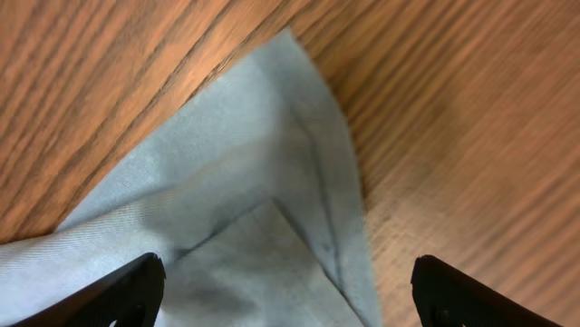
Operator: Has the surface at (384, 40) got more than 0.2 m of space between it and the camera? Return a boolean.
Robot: False
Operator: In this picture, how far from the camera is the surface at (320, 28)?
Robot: The depth is 0.108 m.
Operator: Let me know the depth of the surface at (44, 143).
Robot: Estimated at 0.116 m.
